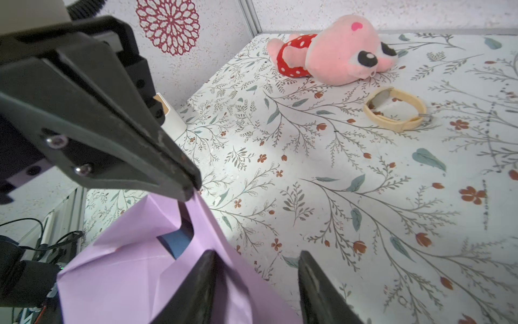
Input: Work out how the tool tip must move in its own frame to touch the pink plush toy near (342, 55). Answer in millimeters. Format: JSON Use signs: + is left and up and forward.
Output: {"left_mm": -124, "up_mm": 93, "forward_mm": 227}
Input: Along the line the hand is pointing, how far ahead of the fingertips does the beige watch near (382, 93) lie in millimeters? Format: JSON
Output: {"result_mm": 182}
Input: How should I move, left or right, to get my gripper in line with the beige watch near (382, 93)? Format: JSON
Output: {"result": "right"}
